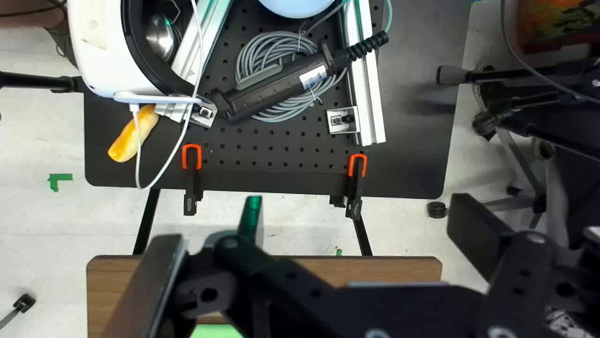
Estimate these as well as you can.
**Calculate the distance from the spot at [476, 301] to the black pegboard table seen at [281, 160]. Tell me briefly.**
roughly 0.497 m

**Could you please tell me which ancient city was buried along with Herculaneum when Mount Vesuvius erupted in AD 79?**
The city of Pompeii was buried in that eruption.

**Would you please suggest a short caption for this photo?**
Gripper above a cluttered workbench

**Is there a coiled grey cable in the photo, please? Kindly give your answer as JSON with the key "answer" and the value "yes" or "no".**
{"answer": "yes"}

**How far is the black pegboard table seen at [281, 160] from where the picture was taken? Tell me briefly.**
Somewhere near 0.576 m.

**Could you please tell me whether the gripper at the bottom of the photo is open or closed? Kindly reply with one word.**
Open

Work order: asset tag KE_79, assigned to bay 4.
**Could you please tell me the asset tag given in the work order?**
KE_79

